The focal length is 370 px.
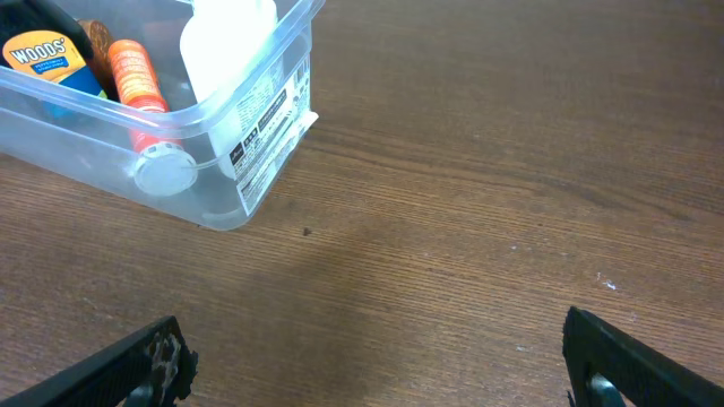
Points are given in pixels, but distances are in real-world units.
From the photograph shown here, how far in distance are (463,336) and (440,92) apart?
0.200 metres

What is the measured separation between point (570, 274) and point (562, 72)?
0.205 m

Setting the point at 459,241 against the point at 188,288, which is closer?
the point at 188,288

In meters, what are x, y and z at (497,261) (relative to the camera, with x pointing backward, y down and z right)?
(-0.221, 0.036, 0.083)

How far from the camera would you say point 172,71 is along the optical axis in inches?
11.51

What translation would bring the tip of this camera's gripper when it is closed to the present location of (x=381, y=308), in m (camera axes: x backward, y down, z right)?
(-0.107, 0.023, 0.013)

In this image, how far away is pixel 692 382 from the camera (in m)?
0.060

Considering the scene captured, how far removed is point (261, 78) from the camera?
0.175m

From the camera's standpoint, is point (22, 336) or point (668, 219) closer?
point (22, 336)

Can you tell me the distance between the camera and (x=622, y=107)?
12.09 inches

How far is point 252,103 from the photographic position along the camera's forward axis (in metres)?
0.176

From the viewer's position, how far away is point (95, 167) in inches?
8.03

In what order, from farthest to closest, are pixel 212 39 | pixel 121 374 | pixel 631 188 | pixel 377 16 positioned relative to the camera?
pixel 377 16 > pixel 631 188 > pixel 212 39 > pixel 121 374

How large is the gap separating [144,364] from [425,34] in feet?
1.183

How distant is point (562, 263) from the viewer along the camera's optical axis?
0.222 meters

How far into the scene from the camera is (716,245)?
234 millimetres

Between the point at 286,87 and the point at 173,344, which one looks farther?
the point at 286,87

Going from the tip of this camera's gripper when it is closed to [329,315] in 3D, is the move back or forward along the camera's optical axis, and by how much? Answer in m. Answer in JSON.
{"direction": "forward", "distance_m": 0.103}

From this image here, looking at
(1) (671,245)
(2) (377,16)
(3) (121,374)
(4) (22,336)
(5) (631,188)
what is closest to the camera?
(3) (121,374)

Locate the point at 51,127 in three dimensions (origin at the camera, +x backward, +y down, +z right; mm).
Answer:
(-177, -37, -150)

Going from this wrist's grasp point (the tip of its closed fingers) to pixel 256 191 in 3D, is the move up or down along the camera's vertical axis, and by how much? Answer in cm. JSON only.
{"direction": "up", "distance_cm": 4.1}

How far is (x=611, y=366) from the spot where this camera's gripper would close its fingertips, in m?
0.055

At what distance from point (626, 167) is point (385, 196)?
18.3 cm

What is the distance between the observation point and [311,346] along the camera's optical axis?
189mm

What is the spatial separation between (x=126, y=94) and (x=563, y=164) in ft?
1.017

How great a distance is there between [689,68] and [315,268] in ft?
1.306

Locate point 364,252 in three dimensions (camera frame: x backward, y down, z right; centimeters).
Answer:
(-22.0, 3.0, 0.4)
